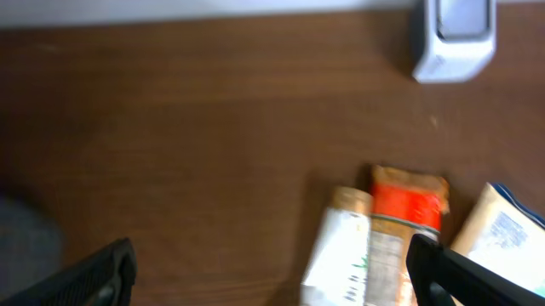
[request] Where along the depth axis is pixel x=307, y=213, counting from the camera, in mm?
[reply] 365 millimeters
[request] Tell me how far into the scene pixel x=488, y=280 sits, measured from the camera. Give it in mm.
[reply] 63 millimeters
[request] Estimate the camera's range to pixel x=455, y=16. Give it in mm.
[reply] 362 millimeters
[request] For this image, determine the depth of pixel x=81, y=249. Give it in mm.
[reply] 350 millimeters
